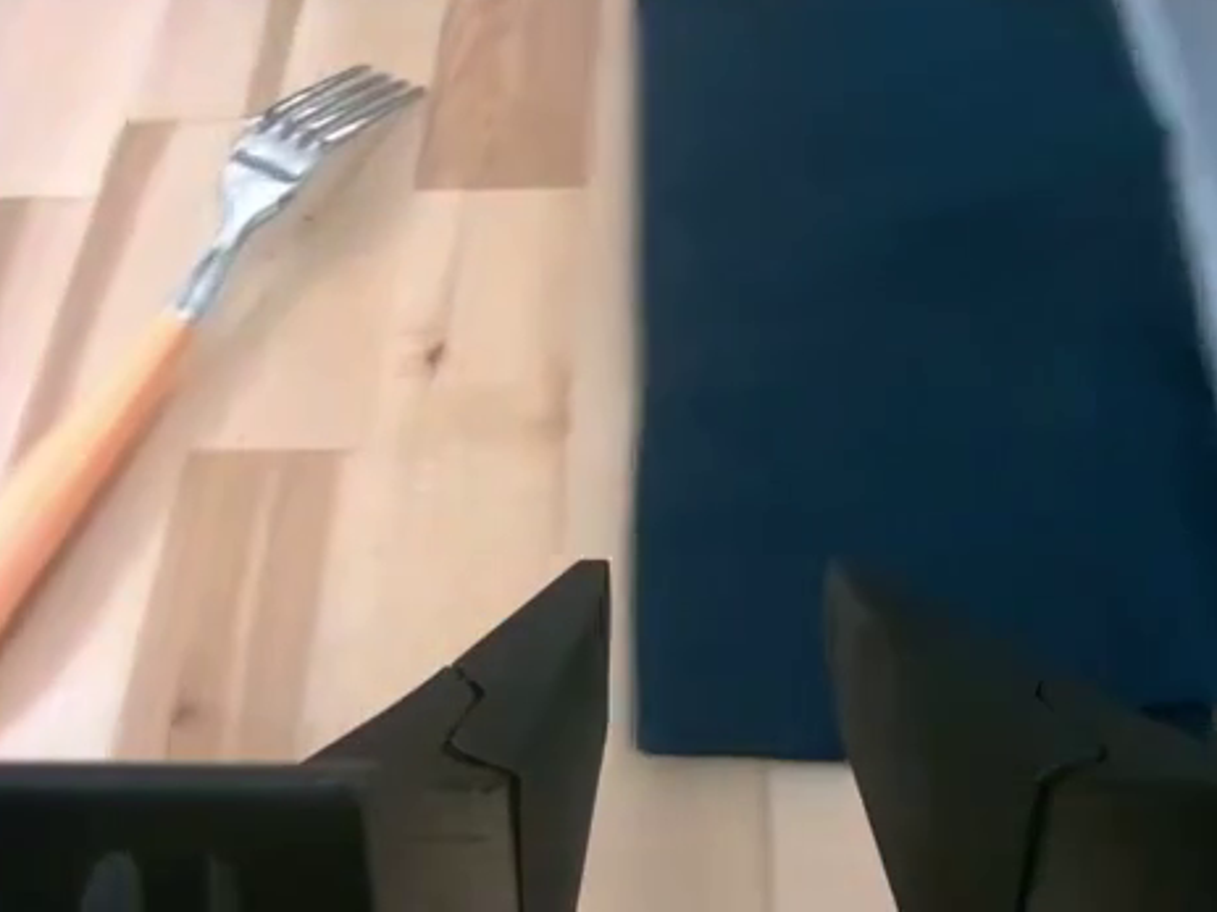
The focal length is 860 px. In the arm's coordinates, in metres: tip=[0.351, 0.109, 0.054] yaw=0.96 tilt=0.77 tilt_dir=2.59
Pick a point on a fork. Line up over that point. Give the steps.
Fork: pixel (137, 416)
Spot straight below the gripper: (712, 673)
Gap right in the image ≈ -0.130 m
Gap up in the image ≈ 0.058 m
Image right, in the arm's axes = (cos(yaw), sin(yaw)) = (cos(0.96), sin(0.96)) = (0.574, 0.819)
Image up, in the arm's axes = (-sin(yaw), cos(yaw)) = (-0.819, 0.574)
Move = gap right × image right + gap up × image up = -0.130 × (0.574, 0.819) + 0.058 × (-0.819, 0.574) = (-0.122, -0.073) m
Goal = tip + move = (0.351, 0.109) + (-0.122, -0.073) = (0.229, 0.036) m
Distance to move = √((-0.122)² + (-0.073)²) = 0.142 m
Lined up before moving (within 0.02 m)? 0.142 ≥ 0.02, so no
